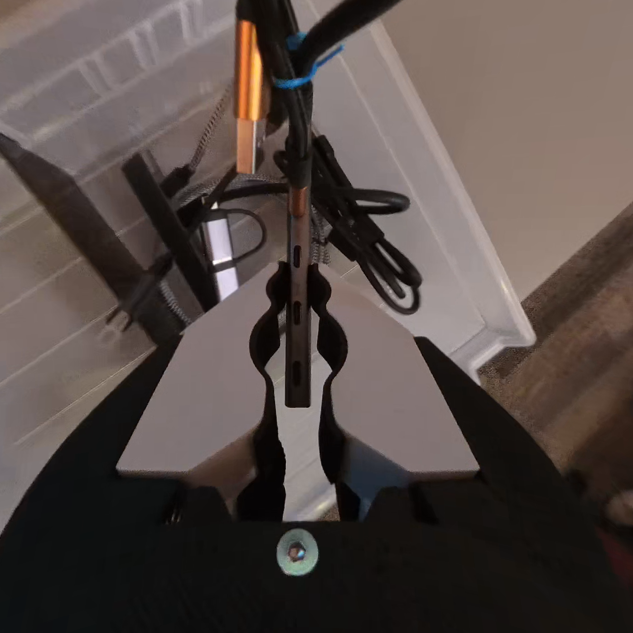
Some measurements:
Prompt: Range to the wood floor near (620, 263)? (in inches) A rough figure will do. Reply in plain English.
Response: Close to 48 inches.

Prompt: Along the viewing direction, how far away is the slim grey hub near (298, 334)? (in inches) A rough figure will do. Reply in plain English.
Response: Its depth is about 5 inches.

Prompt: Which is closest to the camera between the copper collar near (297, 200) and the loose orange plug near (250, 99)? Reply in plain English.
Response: The loose orange plug, it seems.

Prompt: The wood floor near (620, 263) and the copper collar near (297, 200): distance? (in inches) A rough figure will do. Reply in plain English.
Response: Roughly 58 inches.

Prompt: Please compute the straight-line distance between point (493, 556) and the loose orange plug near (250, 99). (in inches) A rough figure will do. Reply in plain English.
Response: My estimate is 4 inches.

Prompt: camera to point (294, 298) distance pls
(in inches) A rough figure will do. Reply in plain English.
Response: The camera is 5 inches from point (294, 298).

